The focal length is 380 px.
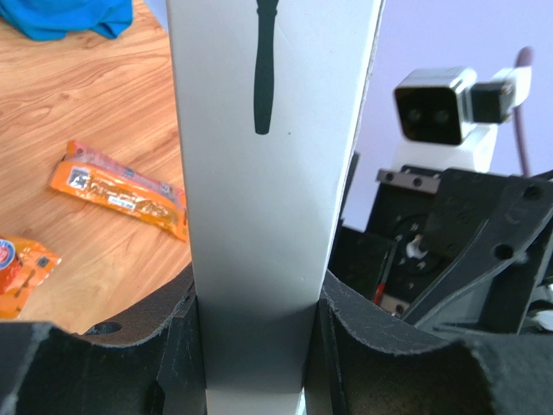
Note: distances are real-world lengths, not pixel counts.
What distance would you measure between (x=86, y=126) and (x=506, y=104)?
0.44m

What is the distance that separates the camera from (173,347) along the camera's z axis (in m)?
0.07

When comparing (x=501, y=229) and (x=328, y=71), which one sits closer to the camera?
(x=328, y=71)

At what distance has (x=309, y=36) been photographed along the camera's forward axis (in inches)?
2.49

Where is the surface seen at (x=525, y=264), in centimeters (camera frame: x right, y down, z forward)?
(11.7, 2.7, 18.0)

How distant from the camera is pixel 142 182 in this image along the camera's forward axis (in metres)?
0.46

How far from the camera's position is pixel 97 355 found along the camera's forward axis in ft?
0.13

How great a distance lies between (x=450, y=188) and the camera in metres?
0.22

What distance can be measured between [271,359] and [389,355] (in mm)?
71

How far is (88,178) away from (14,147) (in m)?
0.08

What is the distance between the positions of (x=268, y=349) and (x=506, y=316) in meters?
0.14

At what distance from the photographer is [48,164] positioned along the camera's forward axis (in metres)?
0.40

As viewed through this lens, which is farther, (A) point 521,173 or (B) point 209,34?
(A) point 521,173

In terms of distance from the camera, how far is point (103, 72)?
50.6 centimetres

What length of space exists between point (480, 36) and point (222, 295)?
0.61 metres

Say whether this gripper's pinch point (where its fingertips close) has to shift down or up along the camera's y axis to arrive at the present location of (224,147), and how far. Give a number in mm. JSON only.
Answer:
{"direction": "up", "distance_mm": 32}

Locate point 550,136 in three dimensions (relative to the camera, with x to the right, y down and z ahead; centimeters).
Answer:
(41.7, -10.8, 58.6)

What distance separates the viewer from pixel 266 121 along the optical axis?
7.1 centimetres

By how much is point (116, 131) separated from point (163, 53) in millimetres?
203

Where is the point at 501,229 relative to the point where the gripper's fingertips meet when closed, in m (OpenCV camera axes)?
(0.112, -0.010, 0.029)

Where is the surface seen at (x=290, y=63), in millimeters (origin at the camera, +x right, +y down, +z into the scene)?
(2, -25, 66)

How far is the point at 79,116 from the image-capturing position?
1.477 ft

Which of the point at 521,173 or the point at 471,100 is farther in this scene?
the point at 521,173

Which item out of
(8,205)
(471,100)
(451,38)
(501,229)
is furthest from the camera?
(451,38)

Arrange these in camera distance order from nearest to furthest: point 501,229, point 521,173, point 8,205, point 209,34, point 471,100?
point 209,34 < point 501,229 < point 471,100 < point 8,205 < point 521,173

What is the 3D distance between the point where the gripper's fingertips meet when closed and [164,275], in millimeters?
344

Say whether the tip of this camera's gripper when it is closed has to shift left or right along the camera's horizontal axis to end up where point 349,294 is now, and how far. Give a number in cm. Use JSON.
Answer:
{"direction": "right", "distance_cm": 2.7}
